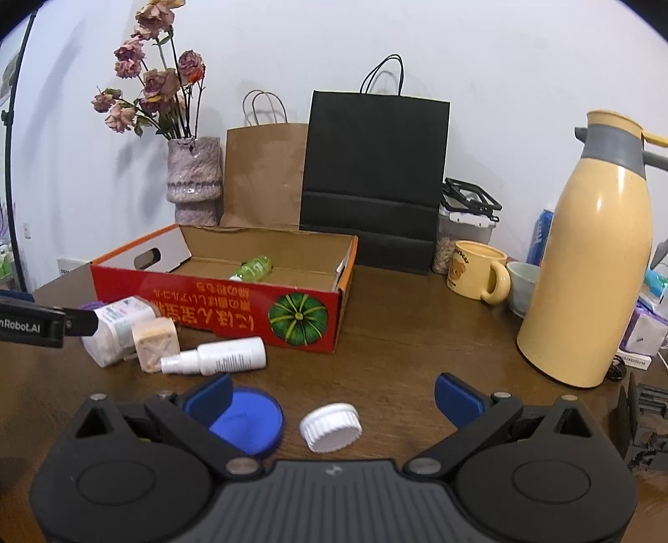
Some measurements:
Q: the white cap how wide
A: About 1.5 inches.
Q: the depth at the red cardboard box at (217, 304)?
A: It's roughly 12.0 inches from the lens.
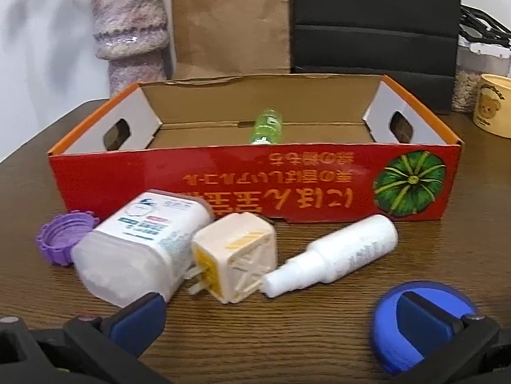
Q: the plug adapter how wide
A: About 2.0 inches.
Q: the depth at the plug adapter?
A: It's roughly 8.1 inches from the lens.
